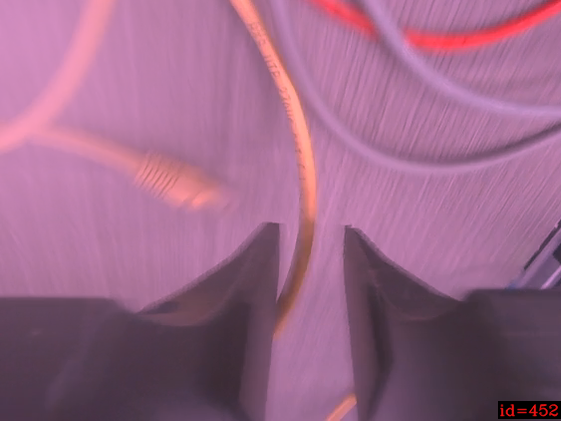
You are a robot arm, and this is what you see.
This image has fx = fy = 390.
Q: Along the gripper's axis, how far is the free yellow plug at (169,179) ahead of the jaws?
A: 2.2 centimeters
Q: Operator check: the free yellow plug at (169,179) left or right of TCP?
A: left
